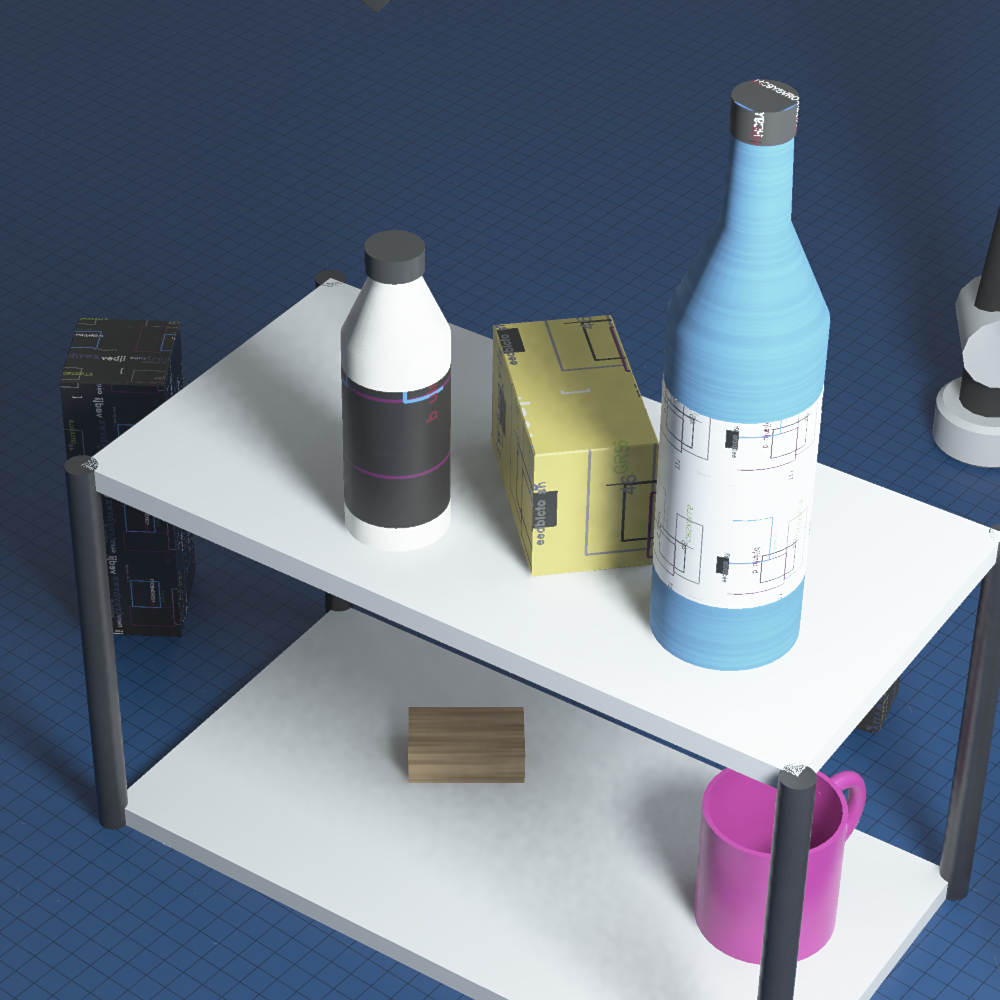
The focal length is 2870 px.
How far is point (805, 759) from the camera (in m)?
1.368
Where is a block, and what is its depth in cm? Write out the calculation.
Pixel: (466, 745)
Edges: (408, 745), (524, 745)
Apparent size = 524 - 408 = 116 px
Real size ≈ 6.9 cm
Depth = focal length · real size / apparent size = 2870 · 6.9 / 116 = 170.7 cm
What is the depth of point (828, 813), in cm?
160.9
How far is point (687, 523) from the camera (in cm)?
137.5
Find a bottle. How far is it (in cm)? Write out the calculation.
Pixel: (396, 401)
Edges: (342, 390), (450, 390)
Apparent size = 450 - 342 = 108 px
Real size ≈ 5.5 cm
Depth = focal length · real size / apparent size = 2870 · 5.5 / 108 = 146.2 cm
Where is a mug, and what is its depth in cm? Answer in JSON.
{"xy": [746, 871], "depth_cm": 156.1}
